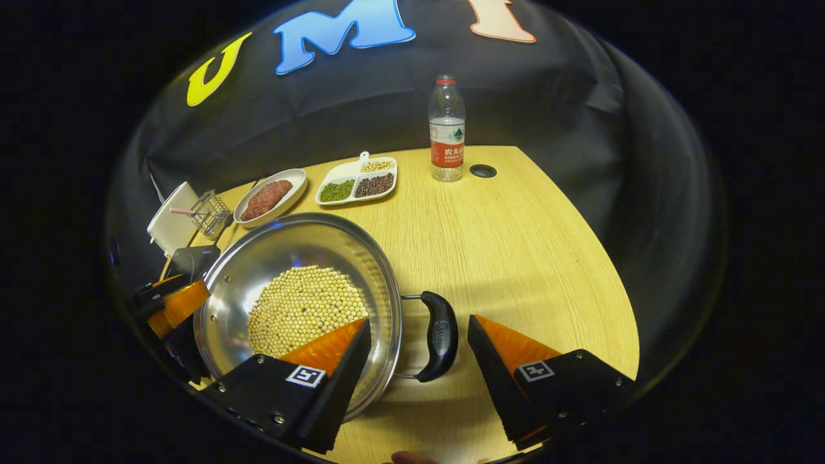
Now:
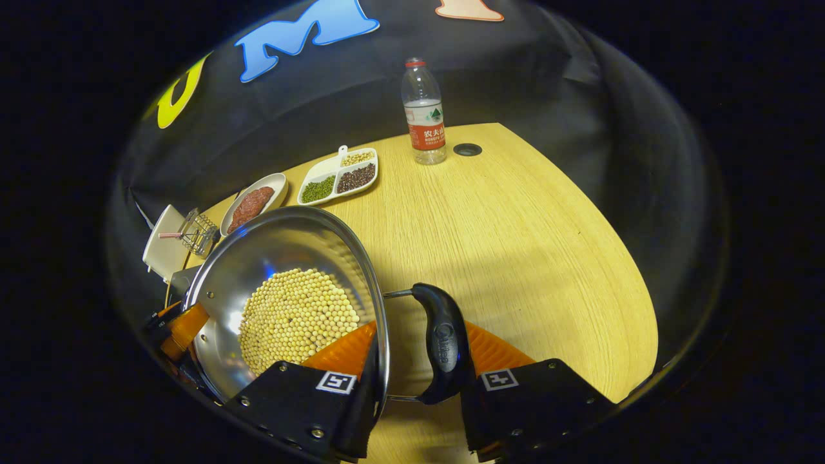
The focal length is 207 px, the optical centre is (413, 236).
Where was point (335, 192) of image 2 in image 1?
[353, 196]
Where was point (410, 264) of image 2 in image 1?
[416, 272]
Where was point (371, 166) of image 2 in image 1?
[390, 176]
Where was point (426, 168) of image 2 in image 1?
[441, 184]
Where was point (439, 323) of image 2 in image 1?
[439, 320]
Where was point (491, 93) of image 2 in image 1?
[513, 117]
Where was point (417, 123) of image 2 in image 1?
[439, 140]
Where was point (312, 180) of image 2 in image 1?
[331, 181]
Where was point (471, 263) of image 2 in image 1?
[472, 278]
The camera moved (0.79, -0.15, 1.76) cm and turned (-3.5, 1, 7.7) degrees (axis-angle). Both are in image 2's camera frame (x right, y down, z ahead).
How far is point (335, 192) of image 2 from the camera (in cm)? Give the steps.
Match in image 1: (353, 196)
Lens distortion: too large to triangulate
Depth ≈ 32.6 cm
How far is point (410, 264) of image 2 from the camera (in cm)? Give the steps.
Match in image 1: (416, 272)
Lens distortion: small
Without the rotation = (416, 272) rotated by (3.5, -1, -7.7) degrees = (416, 259)
Disparity in x = 416 - 410 = 6 px, too small to triangulate
Depth ≈ 22.7 cm
